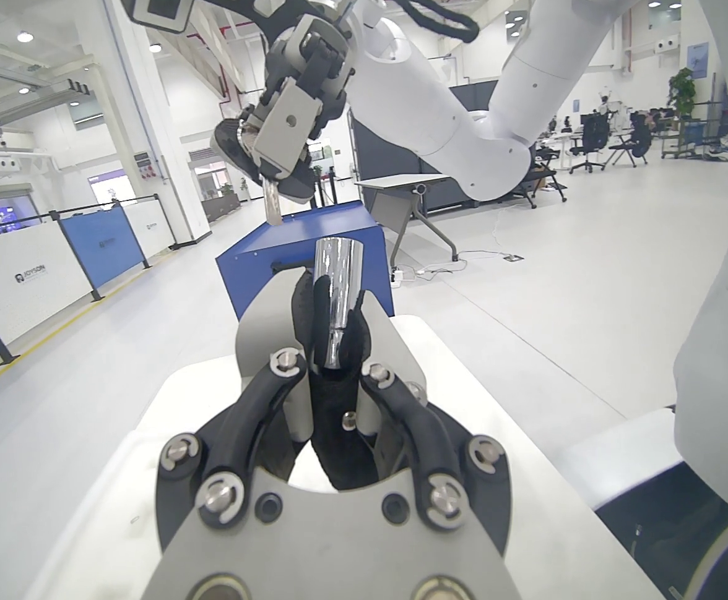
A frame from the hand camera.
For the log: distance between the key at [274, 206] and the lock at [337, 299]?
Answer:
0.2 feet.
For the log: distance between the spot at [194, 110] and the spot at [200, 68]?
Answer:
2.7 feet.
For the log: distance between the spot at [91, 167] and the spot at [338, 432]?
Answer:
22.1 feet.
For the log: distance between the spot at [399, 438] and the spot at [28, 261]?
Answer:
14.7 feet.
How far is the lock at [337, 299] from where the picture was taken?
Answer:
0.4 feet.
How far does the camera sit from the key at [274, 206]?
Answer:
0.5 feet.
